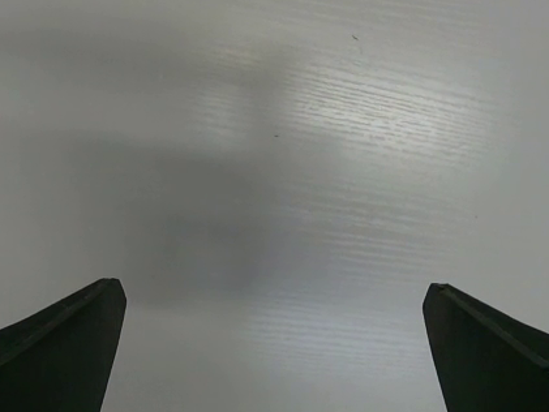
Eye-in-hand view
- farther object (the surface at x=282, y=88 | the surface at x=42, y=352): the surface at x=282, y=88
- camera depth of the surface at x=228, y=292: 28.6 cm
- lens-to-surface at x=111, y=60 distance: 26.0 cm
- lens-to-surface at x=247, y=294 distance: 28.6 cm
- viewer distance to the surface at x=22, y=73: 26.1 cm
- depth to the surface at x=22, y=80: 26.1 cm
